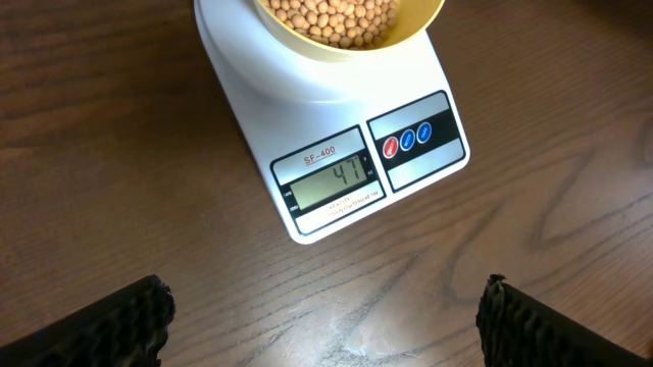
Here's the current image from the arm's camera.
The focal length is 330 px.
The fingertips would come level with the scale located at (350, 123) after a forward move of 15.2 cm.
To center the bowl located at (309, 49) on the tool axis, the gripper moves 1.0 cm to the left and 5.9 cm up.
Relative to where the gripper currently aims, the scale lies 1.5 cm to the right and 0.9 cm up.
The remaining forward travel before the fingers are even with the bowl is 11.5 cm.
